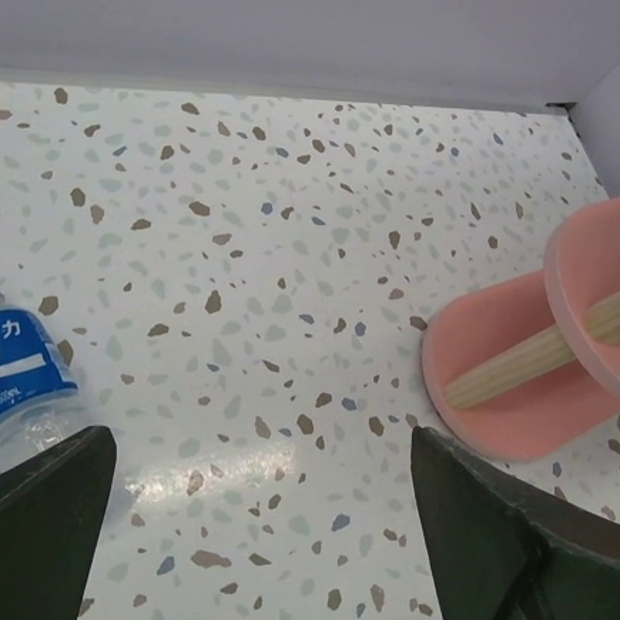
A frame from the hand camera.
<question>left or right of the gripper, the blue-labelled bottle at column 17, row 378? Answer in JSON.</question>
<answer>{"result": "left"}</answer>
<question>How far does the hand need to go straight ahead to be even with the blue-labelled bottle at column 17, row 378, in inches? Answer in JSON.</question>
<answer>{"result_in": 5.9}</answer>
